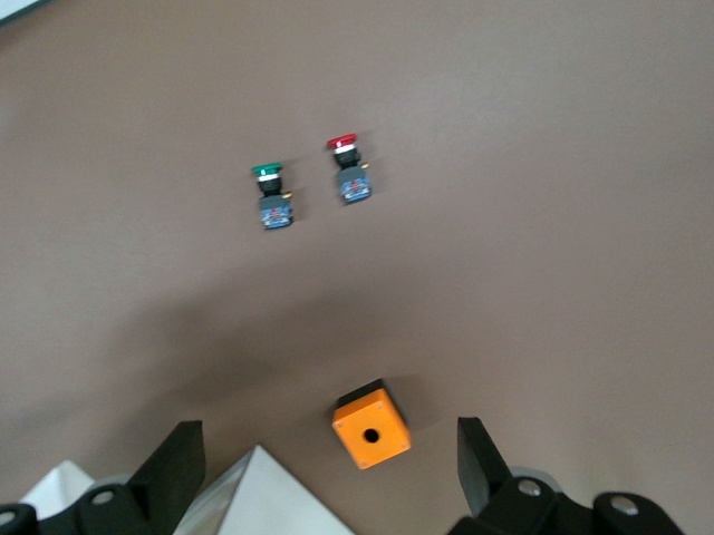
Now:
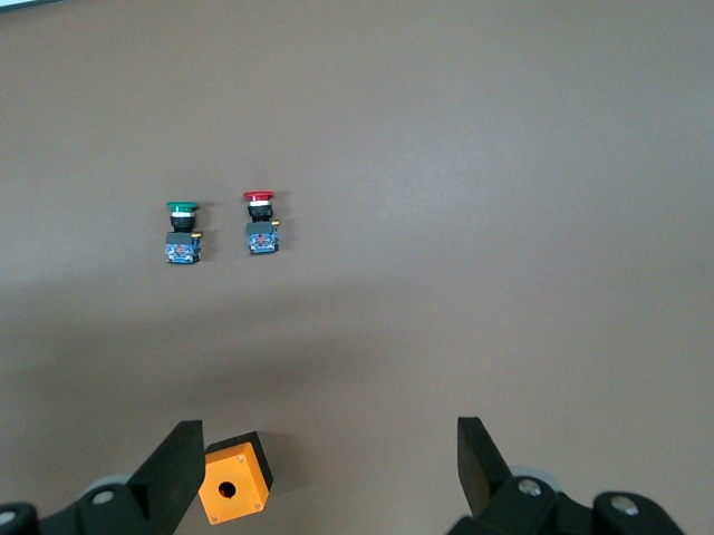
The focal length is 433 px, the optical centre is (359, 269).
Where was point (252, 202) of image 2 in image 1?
[337, 149]
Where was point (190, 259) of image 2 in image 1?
[286, 221]
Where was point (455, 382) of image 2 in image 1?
[577, 294]
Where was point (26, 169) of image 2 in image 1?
[105, 166]
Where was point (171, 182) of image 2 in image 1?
[248, 146]
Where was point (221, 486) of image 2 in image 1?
[364, 434]
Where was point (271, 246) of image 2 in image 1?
[366, 191]
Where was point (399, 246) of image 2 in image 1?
[498, 164]
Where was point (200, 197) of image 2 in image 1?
[282, 156]
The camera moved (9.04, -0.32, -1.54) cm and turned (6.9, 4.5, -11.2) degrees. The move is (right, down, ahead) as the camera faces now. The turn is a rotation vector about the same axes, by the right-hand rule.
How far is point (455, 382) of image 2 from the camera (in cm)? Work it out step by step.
In image 1: (577, 294)
Lens distortion: small
Corrected for the turn = (577, 294) rotated by (-6.9, -4.5, 11.2) degrees = (526, 383)
Shift in x = 526 - 455 = 71 px
Pixels from centre = 526 - 359 = 167 px
Depth = (focal length × move right - pixels from centre × move ahead) / shift = (433 × 9.04 - 167 × (-1.54)) / 71 = (3914.32 - (-257.18)) / 71 = 4171.5 / 71 = 58.8 cm
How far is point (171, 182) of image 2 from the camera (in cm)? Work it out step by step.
In image 1: (248, 146)
Lens distortion: small
Corrected for the turn = (248, 146) rotated by (-6.9, -4.5, 11.2) degrees = (236, 176)
Shift in x = 236 - 171 = 65 px
Pixels from centre = 236 - 359 = -123 px
Depth = (focal length × move right - pixels from centre × move ahead) / shift = (433 × 9.04 - (-123) × (-1.54)) / 65 = (3914.32 - 189.42) / 65 = 3724.9 / 65 = 57.3 cm
